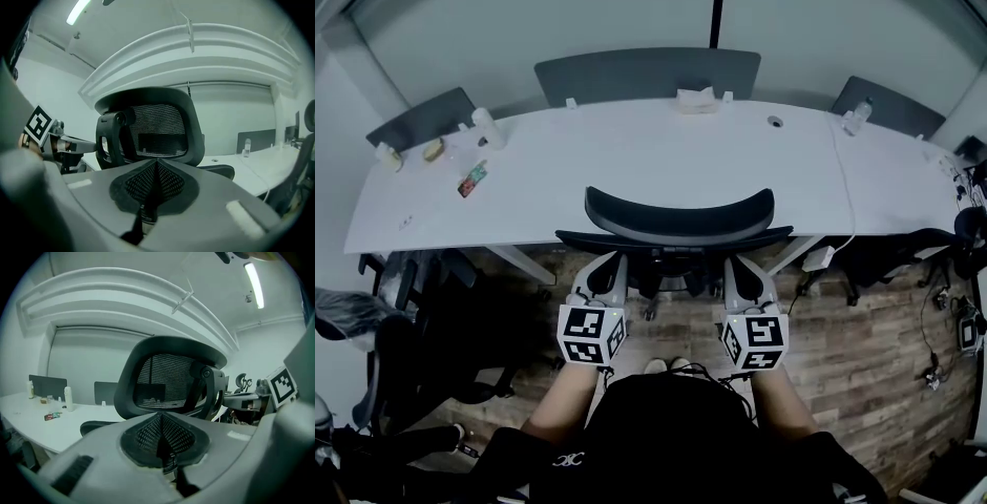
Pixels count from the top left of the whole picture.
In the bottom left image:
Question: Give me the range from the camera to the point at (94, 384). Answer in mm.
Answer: About 597 mm.

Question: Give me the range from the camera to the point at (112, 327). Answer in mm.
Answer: About 845 mm.

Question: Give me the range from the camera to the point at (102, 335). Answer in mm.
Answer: About 799 mm.

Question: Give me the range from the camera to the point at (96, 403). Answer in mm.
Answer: About 596 mm.

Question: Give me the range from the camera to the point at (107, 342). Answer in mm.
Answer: About 840 mm.

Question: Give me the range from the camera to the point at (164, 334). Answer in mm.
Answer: About 1114 mm.

